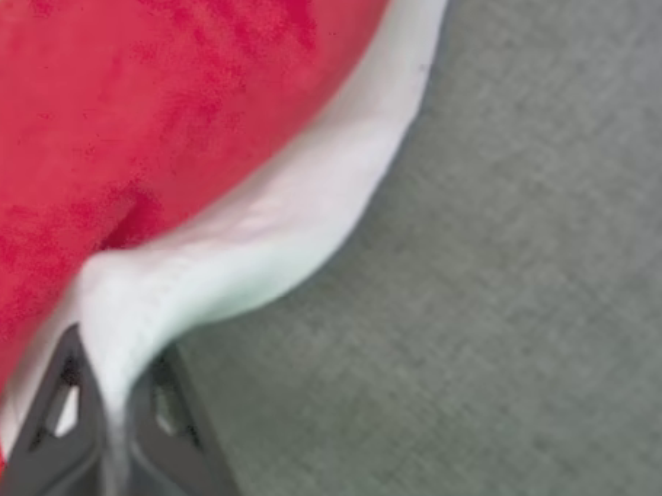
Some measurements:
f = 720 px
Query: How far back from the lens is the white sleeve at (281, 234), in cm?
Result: Its depth is about 10.5 centimeters.
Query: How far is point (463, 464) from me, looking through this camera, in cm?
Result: Roughly 12.2 centimeters.
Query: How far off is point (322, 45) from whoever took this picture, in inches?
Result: It's 3.9 inches away.
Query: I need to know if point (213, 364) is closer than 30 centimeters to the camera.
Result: Yes
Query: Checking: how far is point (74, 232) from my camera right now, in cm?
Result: It's 9.6 centimeters away.
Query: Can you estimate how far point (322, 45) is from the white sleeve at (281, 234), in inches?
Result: That's roughly 1.0 inches.
